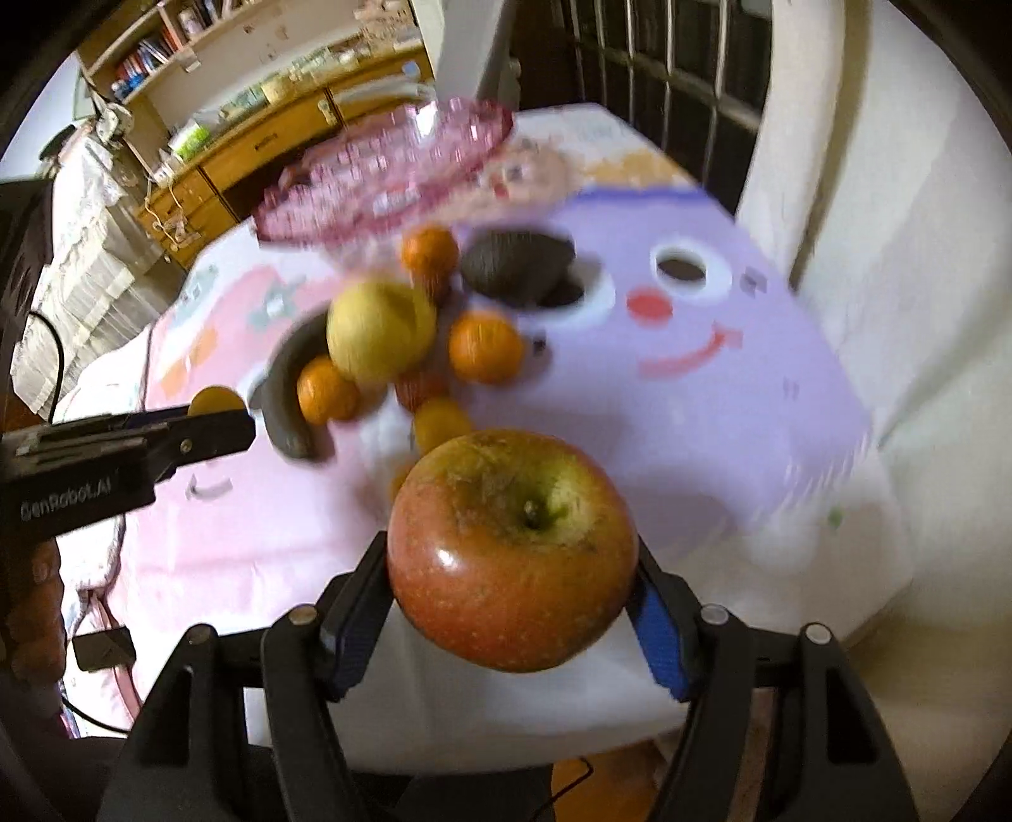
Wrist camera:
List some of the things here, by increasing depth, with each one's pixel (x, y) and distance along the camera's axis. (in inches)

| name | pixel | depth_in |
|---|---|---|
| yellow pear | [378, 330] | 7.7 |
| orange tangerine | [485, 348] | 8.2 |
| dark green avocado | [514, 269] | 8.6 |
| dark banana | [287, 429] | 8.9 |
| pink glass bowl | [386, 171] | 14.2 |

